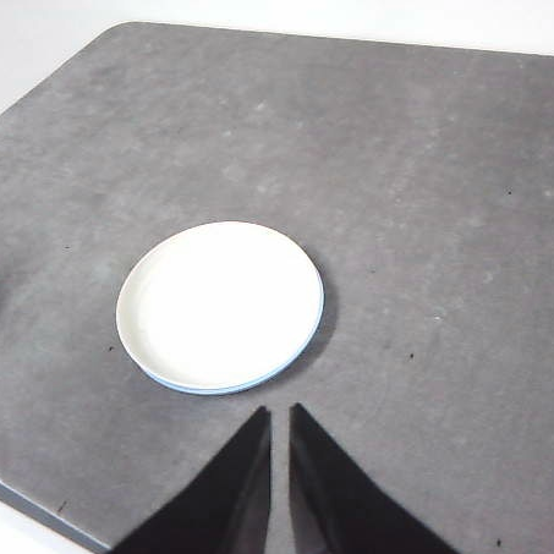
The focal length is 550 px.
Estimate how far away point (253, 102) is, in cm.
80.3
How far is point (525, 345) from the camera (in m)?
0.49
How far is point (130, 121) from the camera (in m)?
0.82
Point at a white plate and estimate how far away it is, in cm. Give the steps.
Location: (220, 305)
Endpoints: (129, 353), (310, 262)
Apparent span = √((310 − 129)² + (353 − 262)²) = 203 px
Physical span ≈ 19.7 cm
Distance from the camera = focal length × physical span ÷ apparent span = 550 × 19.7 ÷ 203 = 53.4 cm
